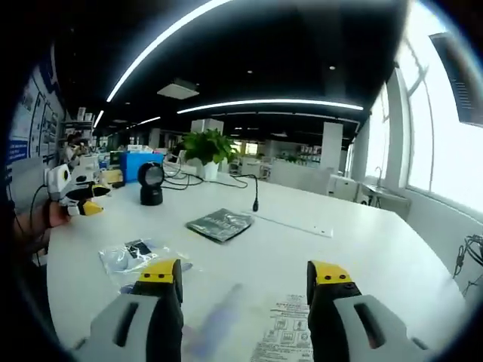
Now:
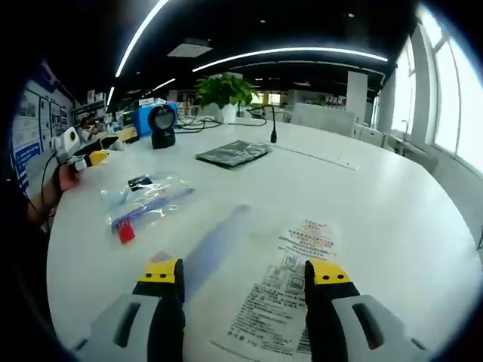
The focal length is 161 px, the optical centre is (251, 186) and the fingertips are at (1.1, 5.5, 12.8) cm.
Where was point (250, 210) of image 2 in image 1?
[244, 287]
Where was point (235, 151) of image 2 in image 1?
[223, 224]
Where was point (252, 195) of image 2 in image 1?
[243, 273]
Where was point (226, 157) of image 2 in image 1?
[214, 229]
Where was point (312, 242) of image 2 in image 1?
[296, 308]
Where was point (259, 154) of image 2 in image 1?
[244, 227]
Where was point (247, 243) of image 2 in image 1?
[245, 315]
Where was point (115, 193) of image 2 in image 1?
[115, 256]
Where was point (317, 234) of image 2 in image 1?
[298, 303]
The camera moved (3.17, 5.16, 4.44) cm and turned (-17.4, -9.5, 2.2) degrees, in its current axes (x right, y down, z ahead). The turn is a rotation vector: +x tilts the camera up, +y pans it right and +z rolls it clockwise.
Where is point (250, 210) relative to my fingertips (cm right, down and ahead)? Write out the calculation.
Same point in image 1: (244, 287)
Lens distortion: large, but it has little effect on this depth
Without the rotation = (244, 287) rotated by (17.4, 9.5, -2.2) degrees = (273, 228)
Disparity in x = 273 - 250 = 23 px
Pixels from centre = 273 - 251 = 22 px
Depth = (focal length * move right - pixels from centre * move ahead) / disparity = (161 * 3.17 - 22 * 4.44) / 23 = (510.37 - 97.68) / 23 = 412.69 / 23 = 17.9 cm
Right of the camera = (x - centre x) * depth / focal length = (250 - 251) * 17.9 / 161 = -0.1 cm
Down from the camera = (y - centre y) * depth / focal length = (210 - 186) * 17.9 / 161 = 2.7 cm
From the fingertips = (right, down, depth) - fingertips = (-0.1, 2.7, 17.9) - (1.1, 5.5, 12.8) = (-1.2, -2.8, 5.1) cm
Would closing now pinch that exact spot? no
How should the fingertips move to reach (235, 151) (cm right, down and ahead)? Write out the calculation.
Same point in image 1: (223, 224)
Lens distortion: too large to triangulate
Depth by eye: about 35.5 cm
Right of the camera = (x - centre x) * depth / focal length = (235 - 251) * 35.5 / 161 = -3.5 cm
Down from the camera = (y - centre y) * depth / focal length = (151 - 186) * 35.5 / 161 = -7.7 cm
From the fingertips = (right, down, depth) - fingertips = (-3.5, -7.7, 35.5) - (1.1, 5.5, 12.8) = (-4.6, -13.2, 22.7) cm
Would closing now pinch that exact spot? no
